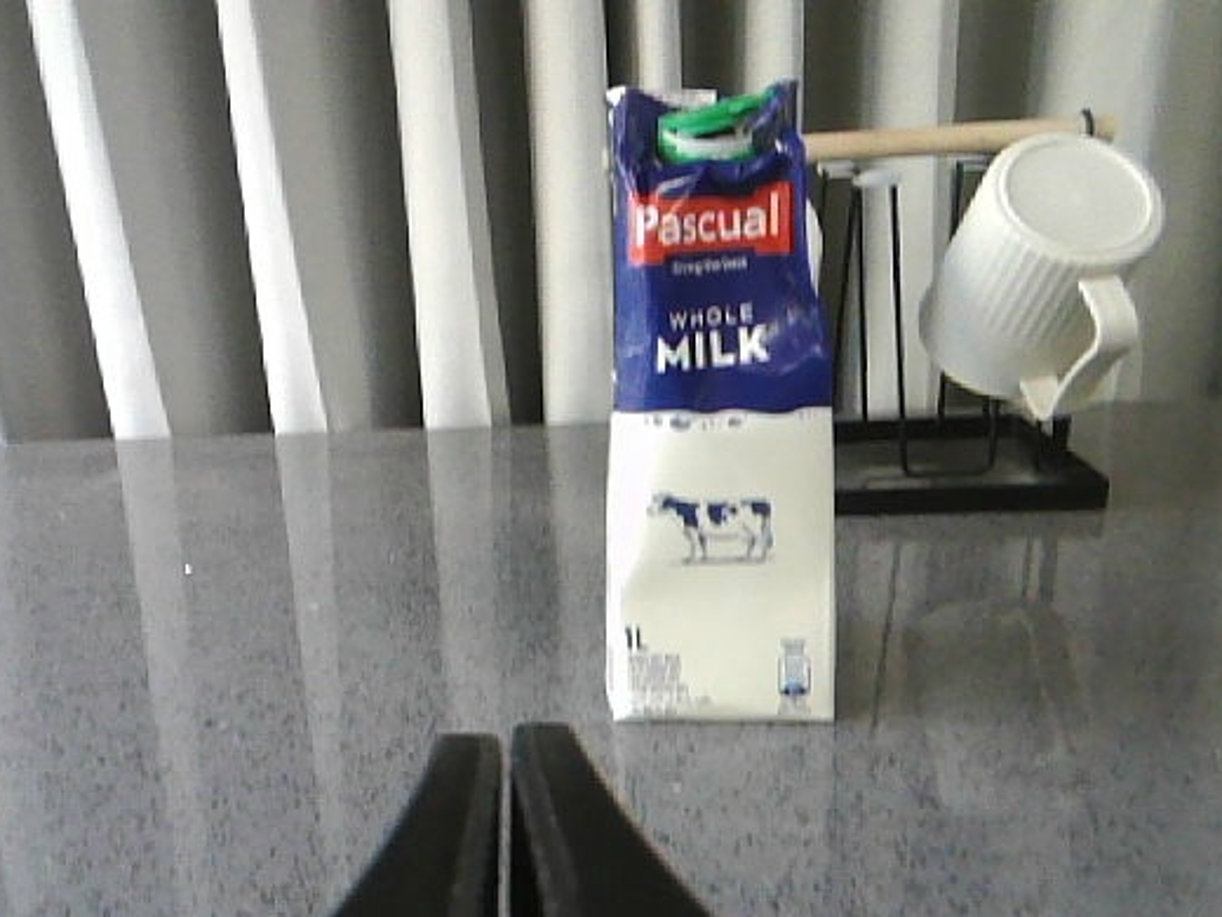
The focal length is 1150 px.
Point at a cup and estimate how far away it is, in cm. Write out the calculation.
Location: (1030, 316)
Edges: (960, 230), (1133, 309)
Size in pixels = sqrt((1133 - 960)^2 + (309 - 230)^2) = 190 px
True size ≈ 8.2 cm
Depth = focal length * true size / size in pixels = 1150 * 8.2 / 190 = 49.6 cm
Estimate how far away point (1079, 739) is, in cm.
37.2
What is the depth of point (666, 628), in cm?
38.3
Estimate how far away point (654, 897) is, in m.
0.08
